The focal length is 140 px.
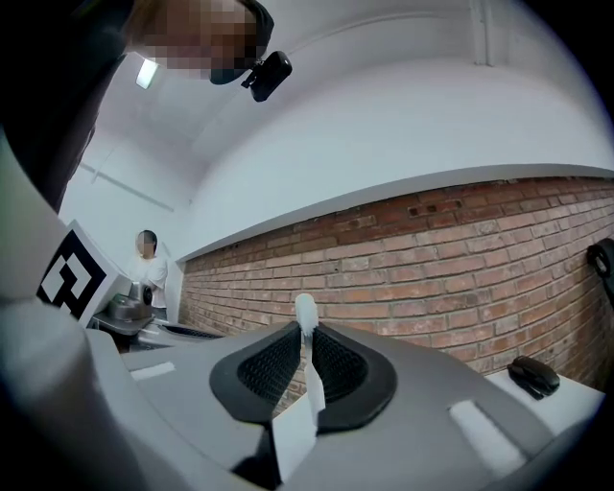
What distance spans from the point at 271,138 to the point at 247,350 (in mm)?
1324

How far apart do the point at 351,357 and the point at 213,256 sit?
1.356m

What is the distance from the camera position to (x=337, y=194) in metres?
0.506

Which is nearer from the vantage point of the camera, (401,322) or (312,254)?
(401,322)

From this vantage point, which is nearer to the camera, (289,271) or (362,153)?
(362,153)

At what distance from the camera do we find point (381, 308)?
1.428 feet

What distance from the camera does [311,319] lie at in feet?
0.317

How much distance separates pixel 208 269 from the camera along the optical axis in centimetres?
111.1

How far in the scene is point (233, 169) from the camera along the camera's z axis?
1183mm

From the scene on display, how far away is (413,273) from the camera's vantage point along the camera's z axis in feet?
1.369

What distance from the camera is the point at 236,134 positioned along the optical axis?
163.5cm

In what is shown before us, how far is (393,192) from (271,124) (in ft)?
4.455

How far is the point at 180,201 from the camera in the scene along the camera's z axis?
1.657m

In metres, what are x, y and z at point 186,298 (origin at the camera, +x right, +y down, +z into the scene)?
(-1.301, 0.565, 1.238)

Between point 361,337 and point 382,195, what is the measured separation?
0.525 m

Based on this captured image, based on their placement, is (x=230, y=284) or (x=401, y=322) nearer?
(x=401, y=322)

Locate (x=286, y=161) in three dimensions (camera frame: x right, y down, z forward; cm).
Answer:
(-12.3, -48.2, 75.3)
